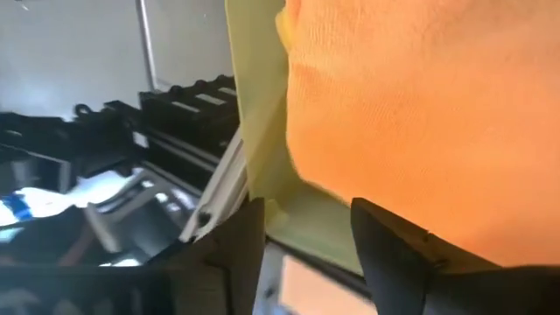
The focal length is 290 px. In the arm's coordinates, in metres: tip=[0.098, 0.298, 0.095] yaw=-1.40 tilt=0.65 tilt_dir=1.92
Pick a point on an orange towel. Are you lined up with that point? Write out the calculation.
Orange towel: pixel (420, 114)
Spot straight below the gripper: (389, 133)
Error right in the image: about 0.015 m
Error up in the image: about 0.016 m
Image right, in the arm's axes = (cos(yaw), sin(yaw)) = (cos(-1.40), sin(-1.40)) = (0.170, -0.985)
Image up, in the arm's axes = (-sin(yaw), cos(yaw)) = (0.985, 0.170)
Move = error right * image right + error up * image up = 0.015 * (0.170, -0.985) + 0.016 * (0.985, 0.170) = (0.018, -0.012) m
Goal = tip + move = (0.098, 0.298) + (0.018, -0.012) = (0.116, 0.286) m
Distance to move = sqrt(0.018^2 + (-0.012)^2) = 0.022 m
Lined up (within 0.02 m)? 0.022 >= 0.02, so no
